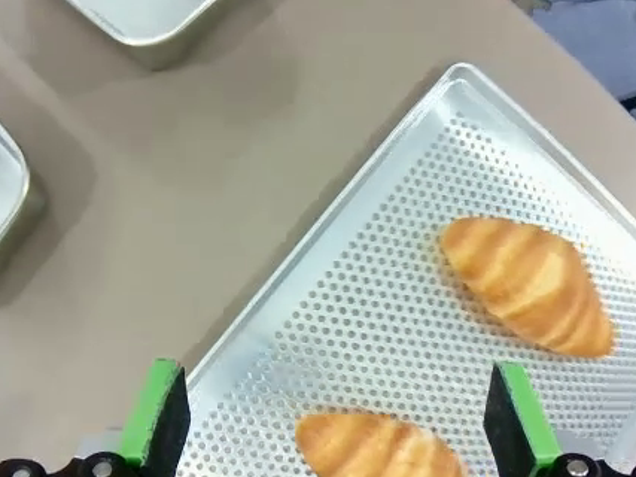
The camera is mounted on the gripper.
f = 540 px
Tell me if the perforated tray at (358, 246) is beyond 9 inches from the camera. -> yes
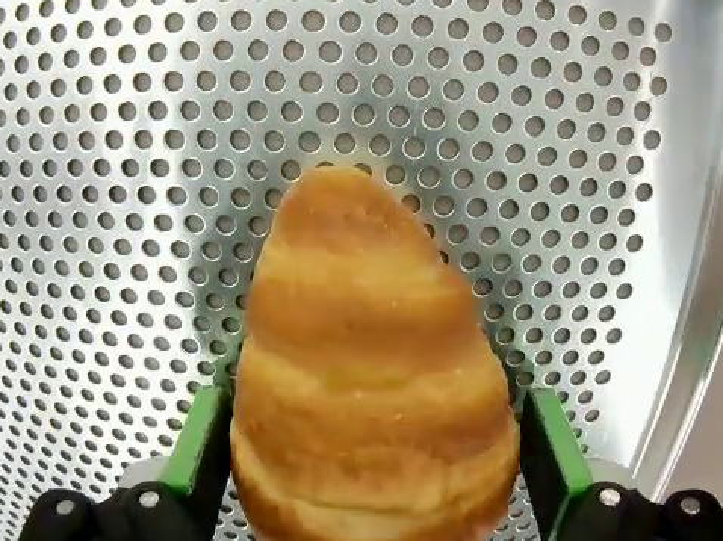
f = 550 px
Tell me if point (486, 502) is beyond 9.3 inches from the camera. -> no
